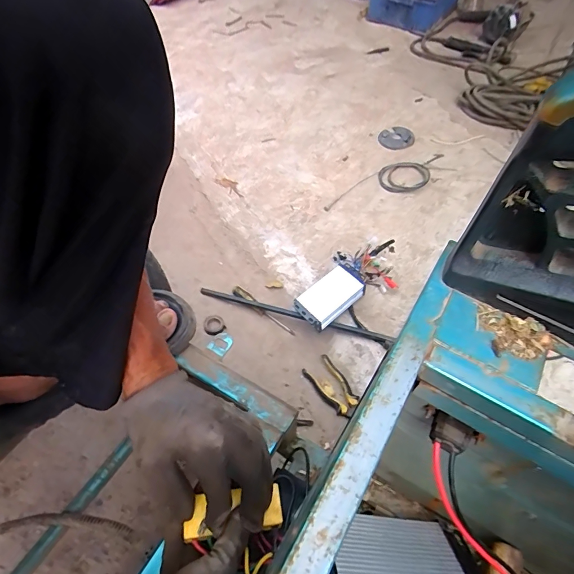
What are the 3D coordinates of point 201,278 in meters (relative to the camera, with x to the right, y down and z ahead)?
(-0.234, -0.022, 1.034)

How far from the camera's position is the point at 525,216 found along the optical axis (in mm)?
240

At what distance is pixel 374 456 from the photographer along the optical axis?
0.206 metres

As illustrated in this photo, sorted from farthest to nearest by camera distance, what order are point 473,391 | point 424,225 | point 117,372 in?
point 424,225, point 117,372, point 473,391

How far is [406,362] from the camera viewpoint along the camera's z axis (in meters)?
0.241

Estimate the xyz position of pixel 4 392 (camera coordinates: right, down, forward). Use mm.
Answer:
(-296, 110, 397)

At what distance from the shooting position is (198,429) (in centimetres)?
32.7

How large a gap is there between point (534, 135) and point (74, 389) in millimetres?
401

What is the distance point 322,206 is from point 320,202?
23 mm

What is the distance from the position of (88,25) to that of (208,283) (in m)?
0.857

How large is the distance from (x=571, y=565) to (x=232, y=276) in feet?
2.839

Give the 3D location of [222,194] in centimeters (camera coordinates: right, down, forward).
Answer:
(-20.8, -29.8, 122.4)

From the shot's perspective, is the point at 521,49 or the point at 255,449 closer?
the point at 255,449

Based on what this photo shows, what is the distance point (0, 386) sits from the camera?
1.258 ft

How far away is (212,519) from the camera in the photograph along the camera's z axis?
1.069 ft

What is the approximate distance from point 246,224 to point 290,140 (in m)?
0.364

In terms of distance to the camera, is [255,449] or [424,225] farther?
[424,225]

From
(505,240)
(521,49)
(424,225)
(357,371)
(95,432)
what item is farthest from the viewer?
(521,49)

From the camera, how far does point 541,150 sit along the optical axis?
7.76 inches

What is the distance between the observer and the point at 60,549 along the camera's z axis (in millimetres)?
639

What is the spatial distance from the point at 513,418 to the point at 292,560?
154 mm

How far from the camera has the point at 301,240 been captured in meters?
1.068

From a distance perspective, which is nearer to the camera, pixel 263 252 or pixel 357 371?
pixel 357 371
